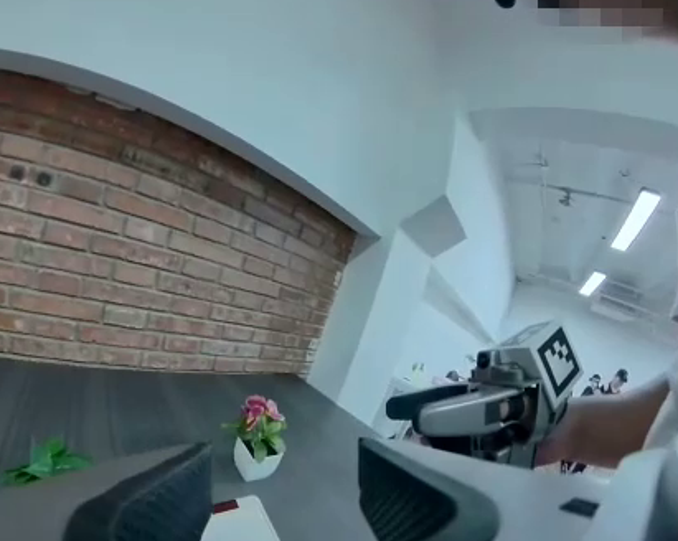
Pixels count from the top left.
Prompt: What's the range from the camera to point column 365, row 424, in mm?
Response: ~731 millimeters.

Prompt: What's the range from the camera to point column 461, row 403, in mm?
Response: ~180 millimeters.

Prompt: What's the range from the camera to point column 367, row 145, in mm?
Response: ~890 millimeters.

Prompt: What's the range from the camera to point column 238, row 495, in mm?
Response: ~278 millimeters.

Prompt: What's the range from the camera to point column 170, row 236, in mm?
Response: ~565 millimeters.

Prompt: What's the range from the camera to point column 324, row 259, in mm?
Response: ~1008 millimeters.

